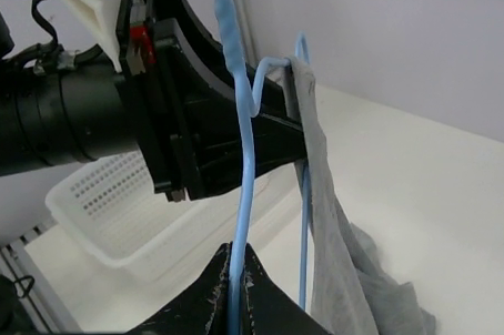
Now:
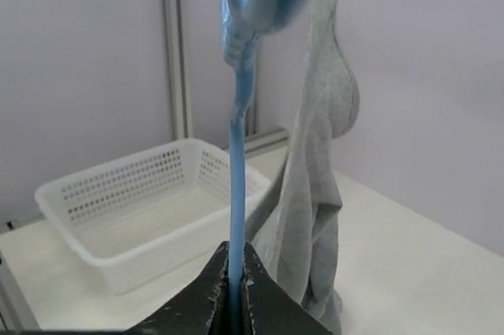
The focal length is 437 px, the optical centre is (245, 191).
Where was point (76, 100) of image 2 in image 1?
hidden
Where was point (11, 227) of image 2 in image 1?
[38, 232]
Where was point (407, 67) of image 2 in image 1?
out of view
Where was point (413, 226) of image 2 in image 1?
[443, 142]
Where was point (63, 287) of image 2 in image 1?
[97, 286]
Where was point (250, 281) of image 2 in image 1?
on the gripper
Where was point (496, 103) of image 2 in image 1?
out of view
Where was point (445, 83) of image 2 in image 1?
out of view
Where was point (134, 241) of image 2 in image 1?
[155, 222]
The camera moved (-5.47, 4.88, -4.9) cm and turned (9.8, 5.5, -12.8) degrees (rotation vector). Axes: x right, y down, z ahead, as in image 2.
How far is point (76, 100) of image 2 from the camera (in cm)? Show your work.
Match in image 1: hidden, so can't triangulate
Depth by eye ~ 85.5 cm
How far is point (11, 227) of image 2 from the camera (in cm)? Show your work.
Match in image 1: (38, 232)
Lens distortion: small
Without the rotation = (38, 232) rotated by (-9.8, -5.5, 12.8) degrees = (-34, 257)
Disparity in x = -34 - 11 = -45 px
Pixels from centre = -34 - 245 = -279 px
Depth = (focal length * move right - pixels from centre * move ahead) / disparity = (437 * (-5.47) - (-279) * (-4.9)) / (-45) = (-2390.39 - 1367.1) / (-45) = -3757.49 / (-45) = 83.5 cm
